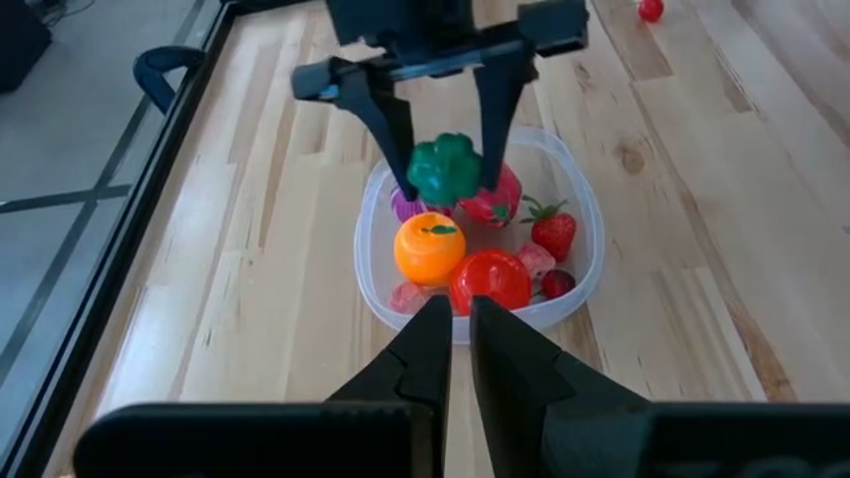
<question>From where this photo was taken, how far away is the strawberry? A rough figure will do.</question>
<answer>30 cm</answer>
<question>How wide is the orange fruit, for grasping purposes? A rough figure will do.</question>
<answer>5 cm</answer>
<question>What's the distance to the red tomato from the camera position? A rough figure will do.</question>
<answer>28 cm</answer>
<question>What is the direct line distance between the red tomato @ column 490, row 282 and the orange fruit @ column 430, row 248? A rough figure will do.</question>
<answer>5 cm</answer>
